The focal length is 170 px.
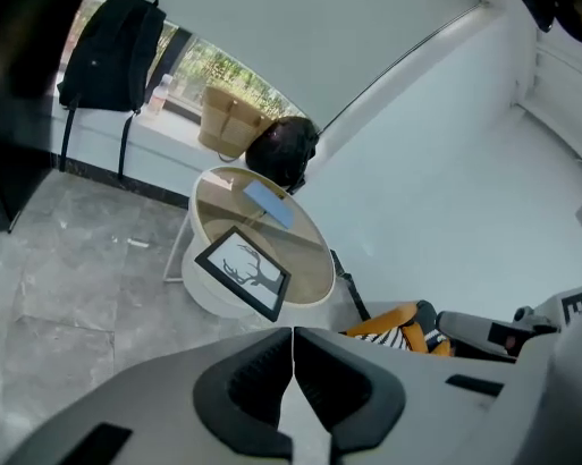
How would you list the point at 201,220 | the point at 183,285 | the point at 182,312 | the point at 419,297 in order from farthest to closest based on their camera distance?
the point at 419,297, the point at 183,285, the point at 182,312, the point at 201,220

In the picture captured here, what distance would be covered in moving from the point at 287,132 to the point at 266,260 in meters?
0.650

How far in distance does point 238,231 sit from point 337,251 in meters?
1.717

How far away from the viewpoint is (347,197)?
128.6 centimetres

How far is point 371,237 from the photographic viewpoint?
5.734 feet

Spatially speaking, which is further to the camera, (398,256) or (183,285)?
(398,256)

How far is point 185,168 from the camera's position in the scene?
777mm

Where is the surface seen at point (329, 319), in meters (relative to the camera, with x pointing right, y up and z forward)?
(0.307, -0.687, 1.241)

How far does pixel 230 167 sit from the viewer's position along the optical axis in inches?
26.17

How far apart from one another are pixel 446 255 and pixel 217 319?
180.3 centimetres

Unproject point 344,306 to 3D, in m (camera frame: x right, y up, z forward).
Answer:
(0.509, -0.704, 1.500)

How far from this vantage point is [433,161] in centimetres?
120.5

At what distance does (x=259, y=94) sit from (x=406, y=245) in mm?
1710

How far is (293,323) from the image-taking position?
97.9 centimetres

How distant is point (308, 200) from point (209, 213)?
0.844 meters

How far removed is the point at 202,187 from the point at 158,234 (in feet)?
1.693

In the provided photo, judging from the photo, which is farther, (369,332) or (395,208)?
(395,208)

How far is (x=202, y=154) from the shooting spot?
29.72 inches

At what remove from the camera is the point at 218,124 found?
702 millimetres

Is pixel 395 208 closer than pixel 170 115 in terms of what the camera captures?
No

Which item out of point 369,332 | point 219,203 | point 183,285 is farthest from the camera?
point 369,332

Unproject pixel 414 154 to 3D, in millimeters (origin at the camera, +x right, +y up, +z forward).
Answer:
(943, 612, 1102)

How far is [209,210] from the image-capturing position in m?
0.442
